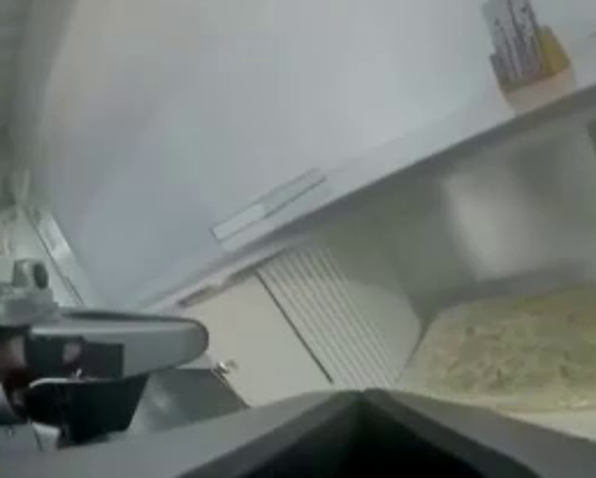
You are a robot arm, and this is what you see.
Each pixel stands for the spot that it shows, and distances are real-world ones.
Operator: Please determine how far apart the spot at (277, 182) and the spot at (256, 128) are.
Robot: approximately 7.2 inches
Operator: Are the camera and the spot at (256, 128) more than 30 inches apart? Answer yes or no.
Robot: yes
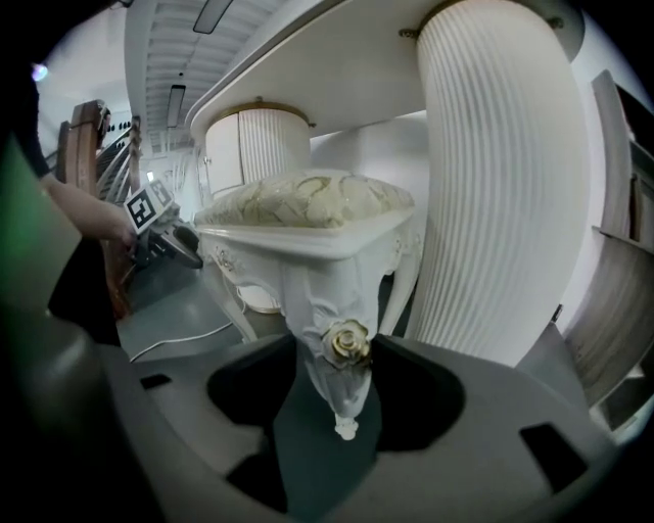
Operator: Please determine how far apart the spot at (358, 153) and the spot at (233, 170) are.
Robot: approximately 19.1 inches
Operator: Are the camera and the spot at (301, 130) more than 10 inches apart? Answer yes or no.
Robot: yes
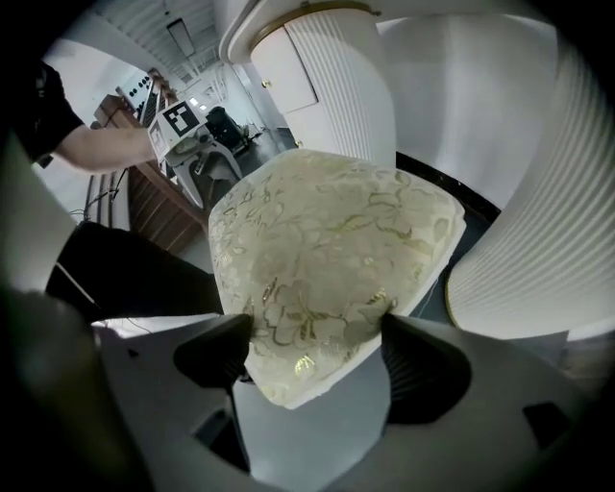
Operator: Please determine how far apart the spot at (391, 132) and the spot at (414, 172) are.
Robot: approximately 15.8 inches
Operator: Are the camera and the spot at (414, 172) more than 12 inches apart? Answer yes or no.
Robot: yes
